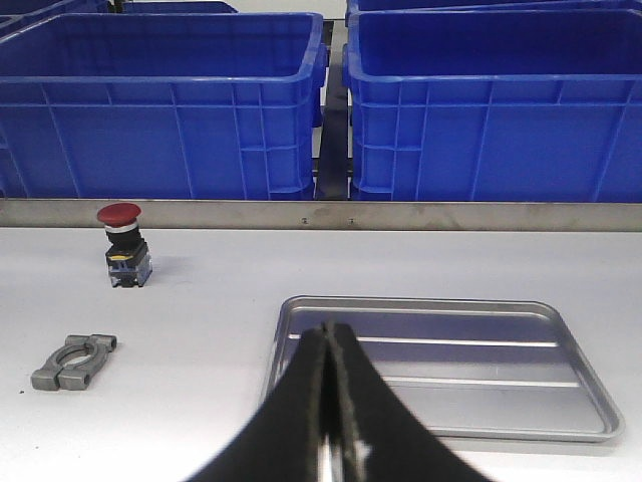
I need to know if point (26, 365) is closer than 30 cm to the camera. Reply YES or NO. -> NO
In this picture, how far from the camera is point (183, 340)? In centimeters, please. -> 41.2 cm
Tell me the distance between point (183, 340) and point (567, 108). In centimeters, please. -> 43.6 cm
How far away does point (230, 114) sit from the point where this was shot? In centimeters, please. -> 53.4 cm
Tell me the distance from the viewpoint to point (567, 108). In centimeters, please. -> 50.9 cm
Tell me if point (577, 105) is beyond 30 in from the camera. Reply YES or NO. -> NO
